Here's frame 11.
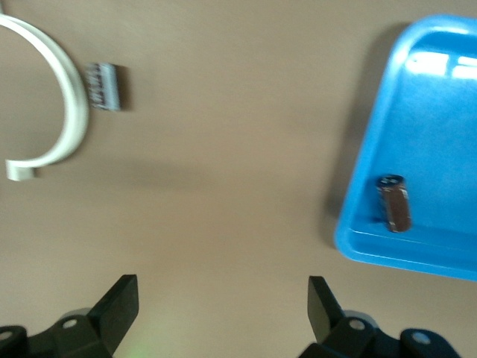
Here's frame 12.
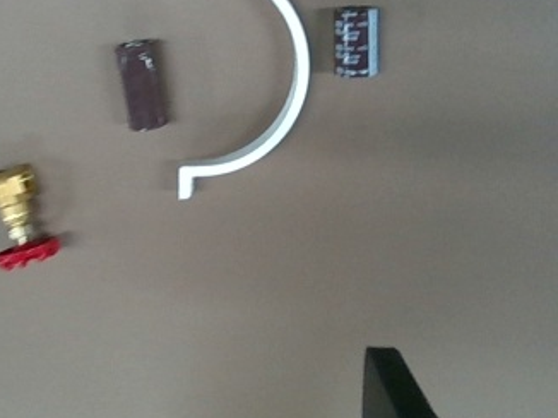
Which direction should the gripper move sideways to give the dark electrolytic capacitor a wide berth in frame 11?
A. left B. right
A
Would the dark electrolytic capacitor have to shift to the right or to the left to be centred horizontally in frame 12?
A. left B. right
B
